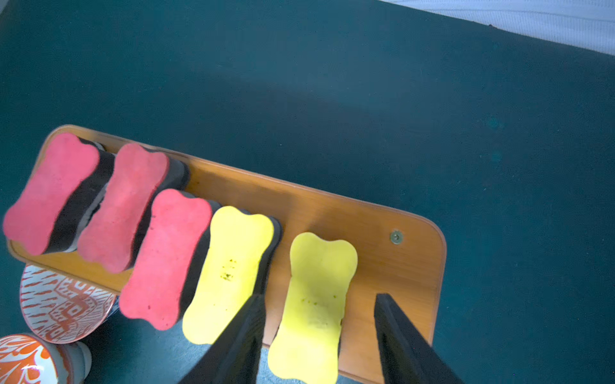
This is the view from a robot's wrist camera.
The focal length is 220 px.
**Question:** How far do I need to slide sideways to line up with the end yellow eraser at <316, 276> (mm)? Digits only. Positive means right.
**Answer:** -2

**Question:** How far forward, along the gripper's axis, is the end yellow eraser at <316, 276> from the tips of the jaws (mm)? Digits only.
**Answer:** 22

